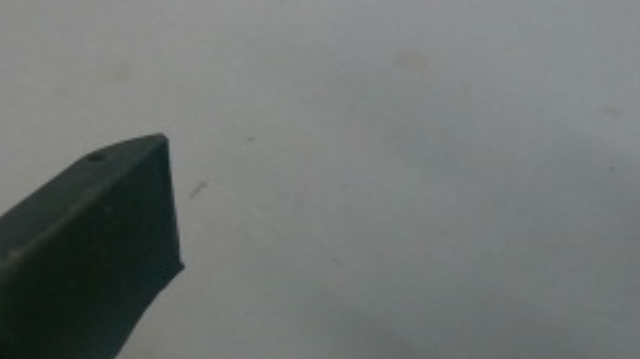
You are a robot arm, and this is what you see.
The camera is 14 centimetres above the tabletop.
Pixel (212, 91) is 0 centimetres above the tabletop.
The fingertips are 4 centimetres off the tabletop.
